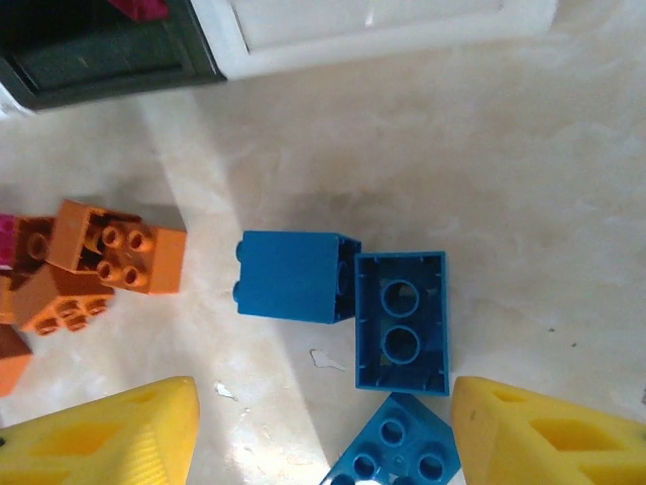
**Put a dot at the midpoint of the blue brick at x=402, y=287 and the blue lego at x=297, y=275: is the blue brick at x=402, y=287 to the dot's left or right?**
Right

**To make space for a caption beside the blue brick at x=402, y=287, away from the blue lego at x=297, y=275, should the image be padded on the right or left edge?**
Right

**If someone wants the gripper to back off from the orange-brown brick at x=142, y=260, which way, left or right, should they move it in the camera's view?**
Right

